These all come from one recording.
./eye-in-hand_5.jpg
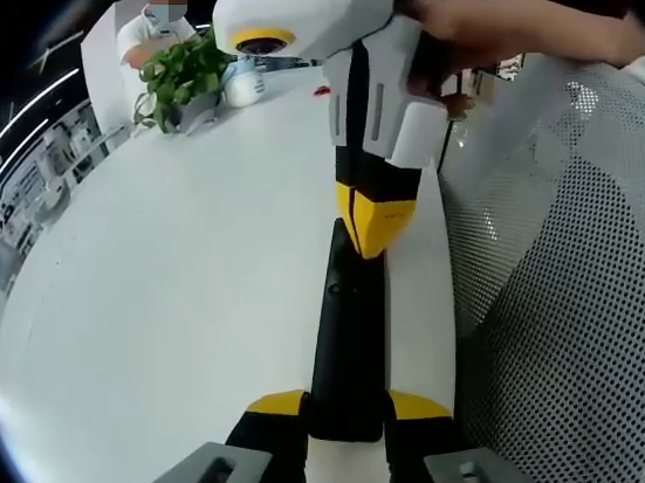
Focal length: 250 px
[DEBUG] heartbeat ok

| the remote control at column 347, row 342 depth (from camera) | 118 millimeters |
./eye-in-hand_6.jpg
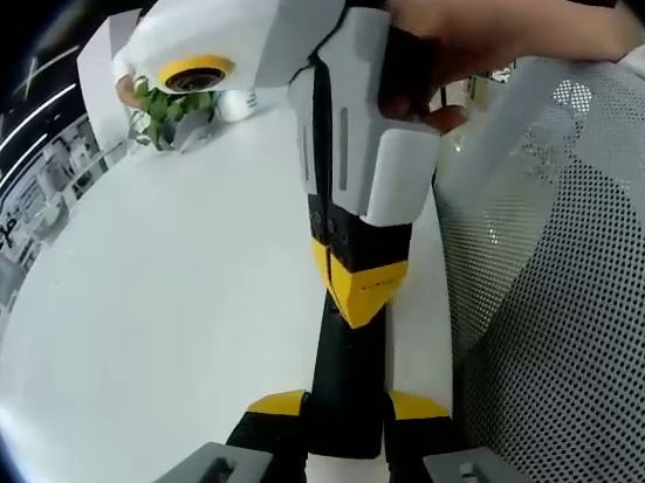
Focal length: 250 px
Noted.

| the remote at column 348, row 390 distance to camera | 99 millimeters |
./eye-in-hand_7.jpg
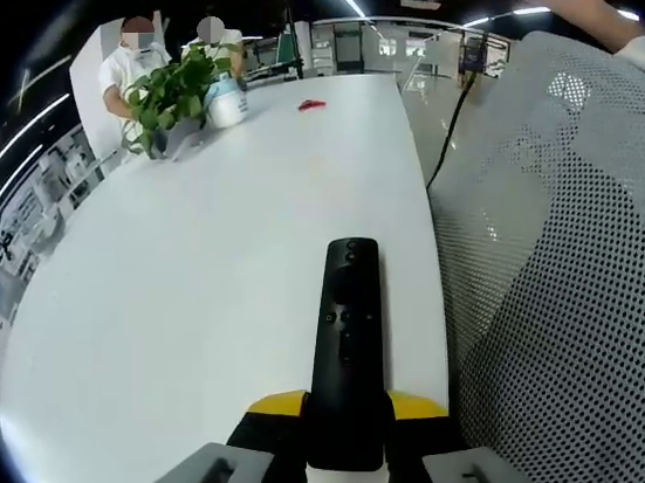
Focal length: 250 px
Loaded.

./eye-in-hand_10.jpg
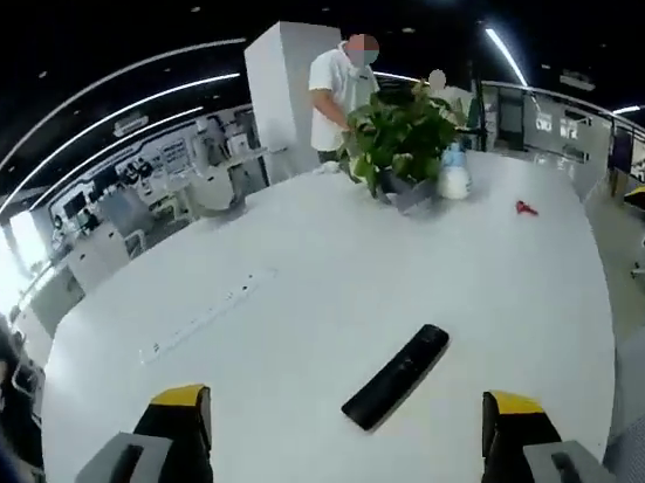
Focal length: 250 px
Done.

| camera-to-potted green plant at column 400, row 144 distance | 561 millimeters |
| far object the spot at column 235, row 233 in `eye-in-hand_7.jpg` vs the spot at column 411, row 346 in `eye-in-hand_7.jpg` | The spot at column 235, row 233 in `eye-in-hand_7.jpg` |
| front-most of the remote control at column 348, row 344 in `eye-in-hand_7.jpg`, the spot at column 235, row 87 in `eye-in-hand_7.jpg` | The remote control at column 348, row 344 in `eye-in-hand_7.jpg` |
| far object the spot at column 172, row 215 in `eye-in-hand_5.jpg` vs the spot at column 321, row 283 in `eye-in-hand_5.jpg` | The spot at column 172, row 215 in `eye-in-hand_5.jpg` |
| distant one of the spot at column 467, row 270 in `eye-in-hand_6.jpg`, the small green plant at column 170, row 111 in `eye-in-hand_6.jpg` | The small green plant at column 170, row 111 in `eye-in-hand_6.jpg` |
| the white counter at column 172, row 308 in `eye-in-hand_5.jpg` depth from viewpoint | 168 millimeters |
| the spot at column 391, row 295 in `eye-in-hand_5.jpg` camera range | 155 millimeters |
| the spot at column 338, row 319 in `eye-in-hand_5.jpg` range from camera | 128 millimeters |
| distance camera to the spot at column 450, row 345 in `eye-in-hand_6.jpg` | 125 millimeters |
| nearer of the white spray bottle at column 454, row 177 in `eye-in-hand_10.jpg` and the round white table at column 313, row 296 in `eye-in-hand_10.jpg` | The round white table |
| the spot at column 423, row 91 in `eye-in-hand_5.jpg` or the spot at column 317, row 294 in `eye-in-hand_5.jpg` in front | The spot at column 423, row 91 in `eye-in-hand_5.jpg` |
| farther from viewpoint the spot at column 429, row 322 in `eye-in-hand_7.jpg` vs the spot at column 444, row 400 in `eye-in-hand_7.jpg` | The spot at column 429, row 322 in `eye-in-hand_7.jpg` |
